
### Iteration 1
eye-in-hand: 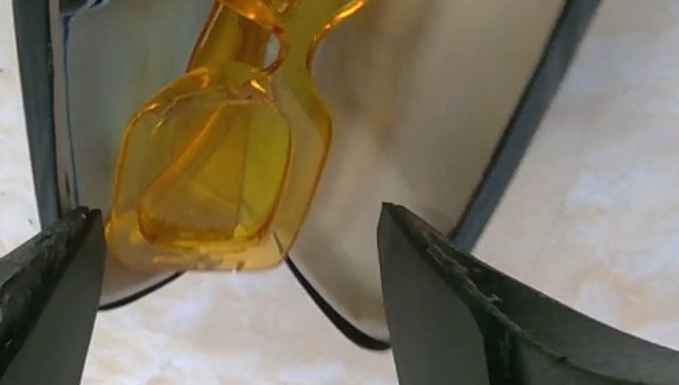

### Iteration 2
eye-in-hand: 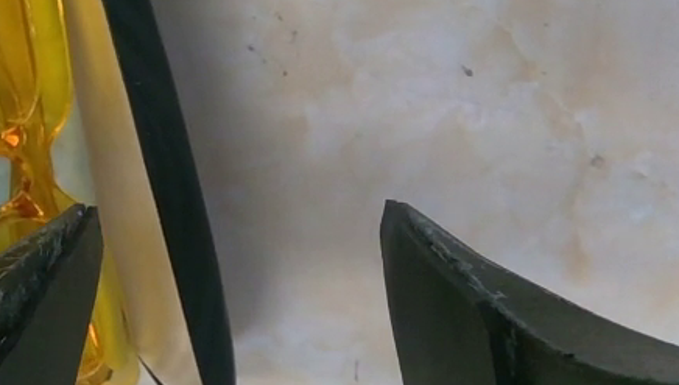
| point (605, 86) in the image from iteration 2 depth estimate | 20.1 cm |
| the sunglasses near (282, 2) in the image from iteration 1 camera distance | 13.9 cm |
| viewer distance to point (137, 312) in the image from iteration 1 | 24.1 cm |
